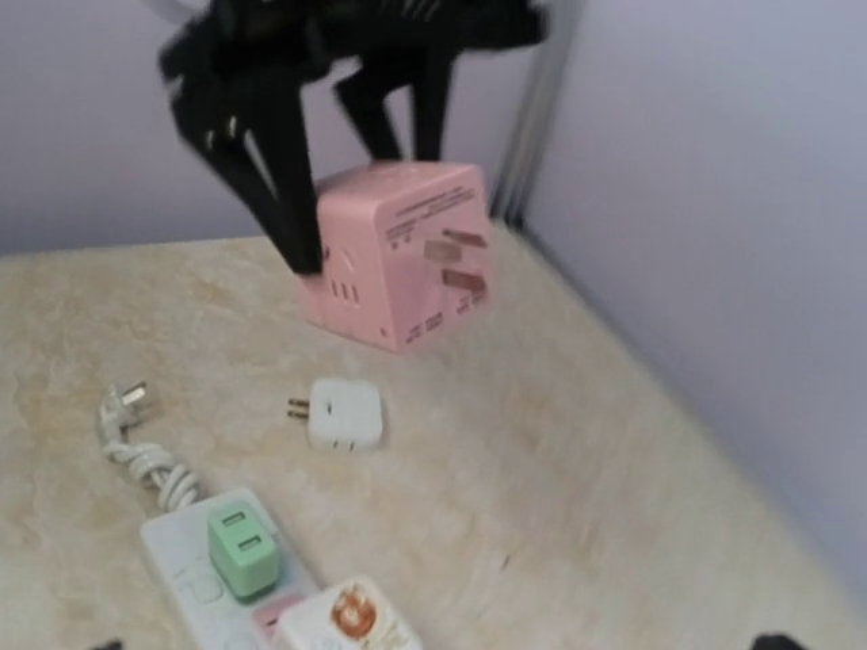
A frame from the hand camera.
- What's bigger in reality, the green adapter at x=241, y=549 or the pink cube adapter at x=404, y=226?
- The pink cube adapter.
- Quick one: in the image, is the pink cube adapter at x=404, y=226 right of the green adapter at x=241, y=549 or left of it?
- Right.
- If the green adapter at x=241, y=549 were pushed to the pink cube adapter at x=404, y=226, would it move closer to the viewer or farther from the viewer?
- Closer.
